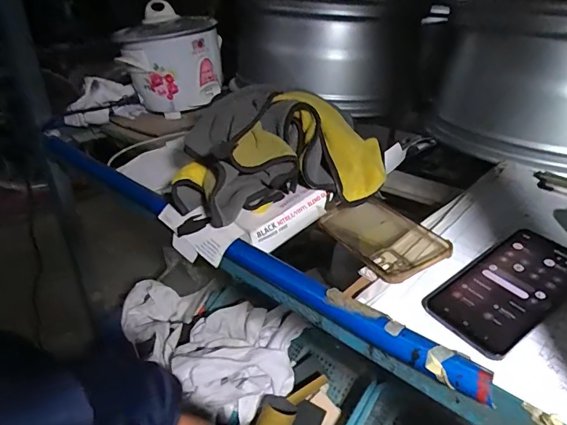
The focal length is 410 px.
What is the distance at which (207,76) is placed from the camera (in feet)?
2.63

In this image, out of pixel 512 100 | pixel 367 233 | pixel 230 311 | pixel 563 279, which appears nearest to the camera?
pixel 563 279

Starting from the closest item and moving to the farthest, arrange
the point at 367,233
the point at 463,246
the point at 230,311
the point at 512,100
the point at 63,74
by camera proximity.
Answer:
the point at 463,246 → the point at 367,233 → the point at 512,100 → the point at 230,311 → the point at 63,74

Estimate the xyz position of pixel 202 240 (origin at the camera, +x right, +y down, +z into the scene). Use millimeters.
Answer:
(-93, 32, 470)

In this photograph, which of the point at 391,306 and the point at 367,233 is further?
the point at 367,233

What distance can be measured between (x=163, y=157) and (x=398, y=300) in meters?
0.49

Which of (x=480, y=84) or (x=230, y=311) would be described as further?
(x=230, y=311)

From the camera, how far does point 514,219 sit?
1.531 feet

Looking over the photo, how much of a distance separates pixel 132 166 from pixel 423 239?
516 mm

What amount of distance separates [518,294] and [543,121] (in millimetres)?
489

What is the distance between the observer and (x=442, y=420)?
757 mm

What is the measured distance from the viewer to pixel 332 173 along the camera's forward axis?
0.50 meters

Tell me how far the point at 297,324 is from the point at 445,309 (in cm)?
54.8

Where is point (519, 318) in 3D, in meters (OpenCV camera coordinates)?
(0.208, 0.094, 0.360)

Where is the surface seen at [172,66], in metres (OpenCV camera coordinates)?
(-0.208, -0.275, 0.770)

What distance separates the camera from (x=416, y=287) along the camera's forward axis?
409 millimetres

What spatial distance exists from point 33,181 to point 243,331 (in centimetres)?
155.3

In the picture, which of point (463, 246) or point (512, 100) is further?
point (512, 100)

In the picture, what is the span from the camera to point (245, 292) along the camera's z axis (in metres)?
1.06

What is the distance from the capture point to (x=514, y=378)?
318 millimetres

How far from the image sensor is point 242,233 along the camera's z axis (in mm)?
451

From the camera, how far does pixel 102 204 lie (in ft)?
5.07

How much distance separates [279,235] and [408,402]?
0.53 m
